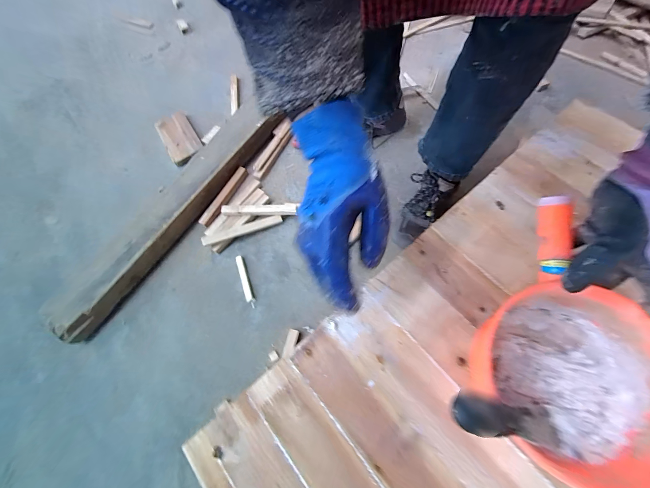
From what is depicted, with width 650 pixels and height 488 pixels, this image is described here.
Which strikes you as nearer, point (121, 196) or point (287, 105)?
point (287, 105)

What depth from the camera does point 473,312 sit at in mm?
408

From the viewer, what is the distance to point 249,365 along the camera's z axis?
0.546 meters

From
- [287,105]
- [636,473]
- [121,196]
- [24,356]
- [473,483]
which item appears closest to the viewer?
[287,105]

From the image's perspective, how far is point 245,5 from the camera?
21.7cm

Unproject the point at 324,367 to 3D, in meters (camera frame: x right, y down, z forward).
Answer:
(-0.001, 0.175, 0.397)

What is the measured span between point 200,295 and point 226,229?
159mm

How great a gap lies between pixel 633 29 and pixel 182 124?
4.319ft

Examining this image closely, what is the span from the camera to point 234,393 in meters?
0.530

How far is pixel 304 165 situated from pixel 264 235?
21.7cm

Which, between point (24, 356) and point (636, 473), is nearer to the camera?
point (636, 473)

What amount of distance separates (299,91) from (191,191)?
51.9cm

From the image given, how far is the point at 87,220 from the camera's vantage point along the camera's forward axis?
2.395 feet

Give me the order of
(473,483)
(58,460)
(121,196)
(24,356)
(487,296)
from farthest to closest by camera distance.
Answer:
1. (121,196)
2. (24,356)
3. (58,460)
4. (487,296)
5. (473,483)

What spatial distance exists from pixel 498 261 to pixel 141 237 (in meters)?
0.709

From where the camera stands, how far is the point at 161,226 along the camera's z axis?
628 mm

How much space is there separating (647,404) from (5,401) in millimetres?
1066

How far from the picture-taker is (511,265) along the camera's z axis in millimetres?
427

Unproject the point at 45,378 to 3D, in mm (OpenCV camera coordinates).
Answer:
(-593, 286, 593)

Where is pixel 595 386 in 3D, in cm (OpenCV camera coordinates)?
(29.6, 15.6, 30.6)

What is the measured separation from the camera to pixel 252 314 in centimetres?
58.9

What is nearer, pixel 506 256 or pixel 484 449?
pixel 484 449

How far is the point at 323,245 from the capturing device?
240 mm
